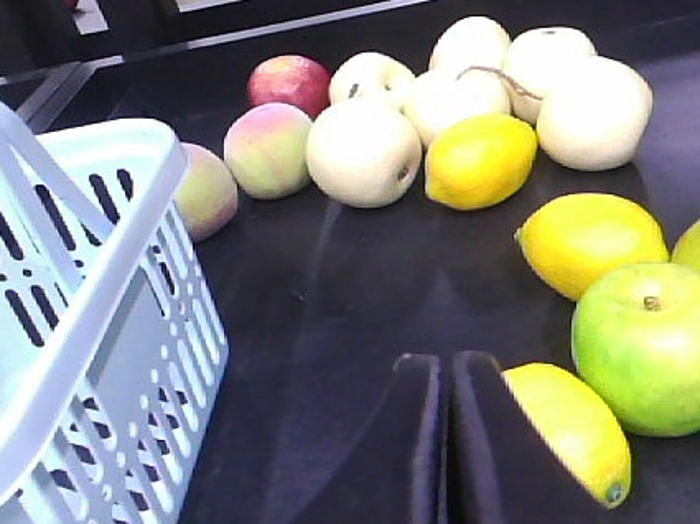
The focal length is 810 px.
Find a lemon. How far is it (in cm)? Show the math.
Position in the image: (572, 419)
Edges: (529, 364), (630, 490)
Size in the image = sqrt((630 - 529)^2 + (490 - 364)^2) = 161 px
Real size ≈ 7.0 cm
Distance from the camera = focal length * real size / size in the image = 810 * 7.0 / 161 = 35.2 cm
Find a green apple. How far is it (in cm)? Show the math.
Position in the image: (658, 328)
Edges: (658, 262), (658, 435)
Size in the image = 435 - 262 = 173 px
Real size ≈ 8.1 cm
Distance from the camera = focal length * real size / size in the image = 810 * 8.1 / 173 = 37.9 cm
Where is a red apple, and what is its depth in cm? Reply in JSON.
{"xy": [295, 79], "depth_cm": 70.7}
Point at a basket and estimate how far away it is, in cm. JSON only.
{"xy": [71, 345], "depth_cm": 30.1}
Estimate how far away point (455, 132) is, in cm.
57.7
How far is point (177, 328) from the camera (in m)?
0.42
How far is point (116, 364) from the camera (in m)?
0.35
